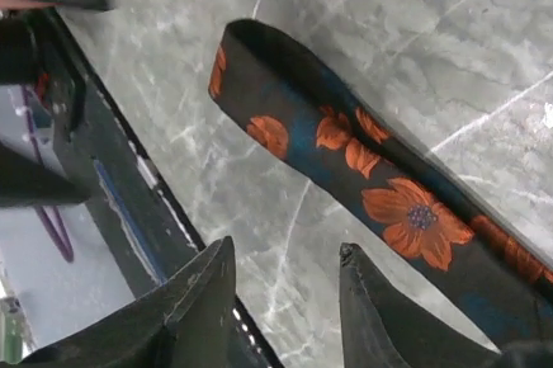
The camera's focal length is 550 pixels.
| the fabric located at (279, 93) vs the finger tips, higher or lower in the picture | Higher. |
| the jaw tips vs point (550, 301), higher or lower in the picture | Higher. |
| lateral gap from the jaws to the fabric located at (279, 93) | Left: 0.6 cm. |
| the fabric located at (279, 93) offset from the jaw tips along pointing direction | 9.3 cm. |
